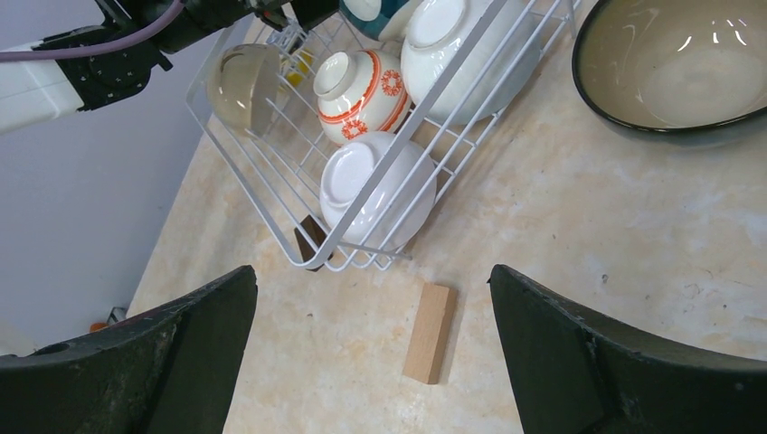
The wooden block at pixel <430, 334> is approximately 1.1 in in width.
Physically, the wooden block at pixel <430, 334> is about 2.9 in in length.
